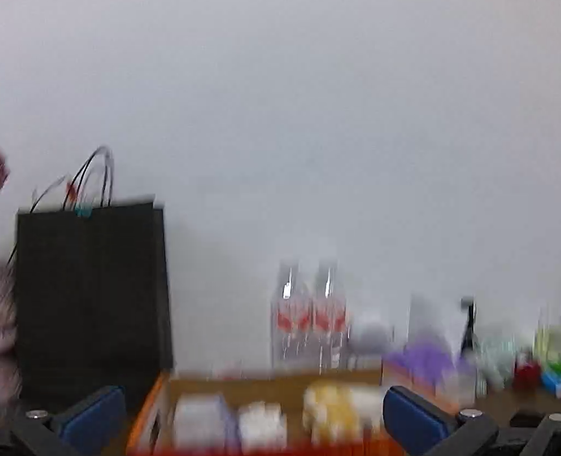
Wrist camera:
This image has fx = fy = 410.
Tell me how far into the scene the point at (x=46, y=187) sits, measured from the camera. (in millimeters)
Roughly 673 mm
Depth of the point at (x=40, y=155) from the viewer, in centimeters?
Roughly 67.6 cm
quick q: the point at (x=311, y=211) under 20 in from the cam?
Nope
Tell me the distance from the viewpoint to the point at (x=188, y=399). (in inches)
Roughly 20.4 in
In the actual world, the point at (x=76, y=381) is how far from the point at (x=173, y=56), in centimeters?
Roughly 60.7 cm
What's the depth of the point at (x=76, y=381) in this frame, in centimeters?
Roughly 54.7 cm
